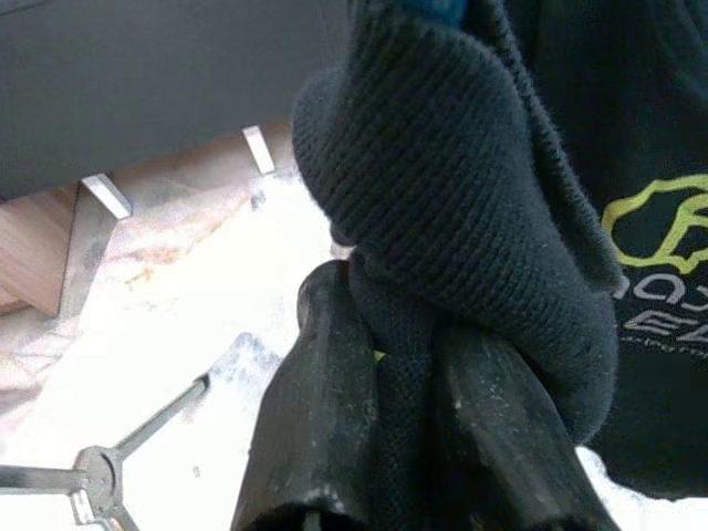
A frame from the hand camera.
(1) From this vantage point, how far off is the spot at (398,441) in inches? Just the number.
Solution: 2.5
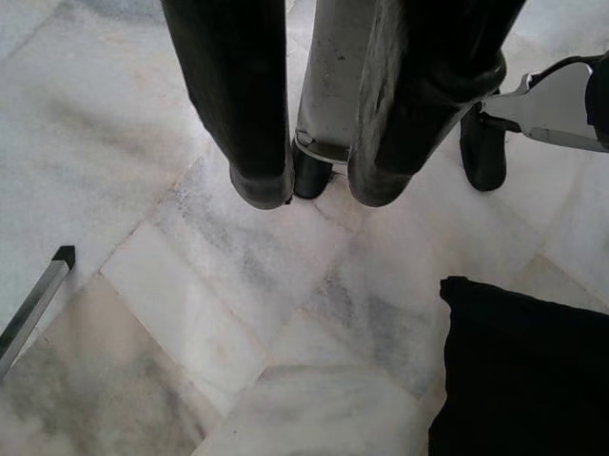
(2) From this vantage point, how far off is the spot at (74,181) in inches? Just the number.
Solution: 23.2
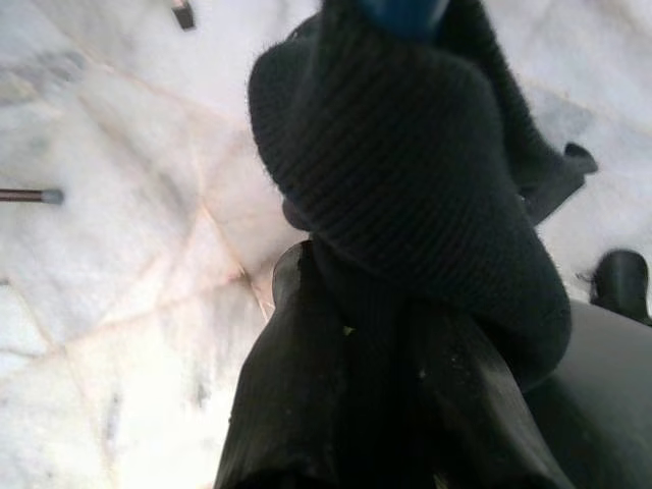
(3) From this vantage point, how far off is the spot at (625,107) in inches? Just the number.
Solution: 22.8
